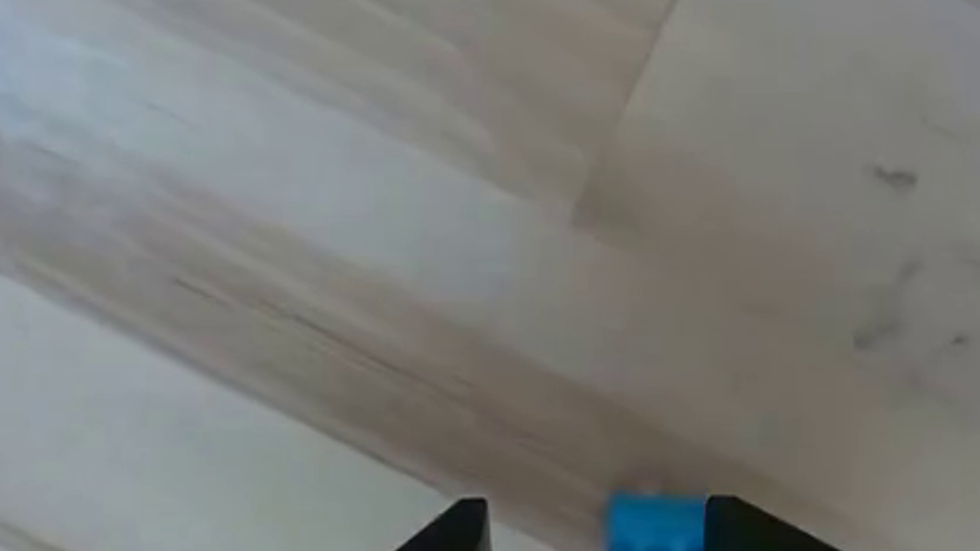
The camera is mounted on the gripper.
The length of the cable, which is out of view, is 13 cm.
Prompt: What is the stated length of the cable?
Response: 13 cm

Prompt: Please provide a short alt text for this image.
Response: Gripper tips and a blue object over pale wood

Prompt: Does reaching the point at pixel <652, 535> mean moving the hand left or right?
Response: right

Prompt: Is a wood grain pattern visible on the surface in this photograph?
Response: Yes, it is visible.

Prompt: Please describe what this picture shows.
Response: The picture shows a slightly blurred view of a pale wooden surface with brownish grain, with a blue object and two dark gripper tips at the bottom edge.

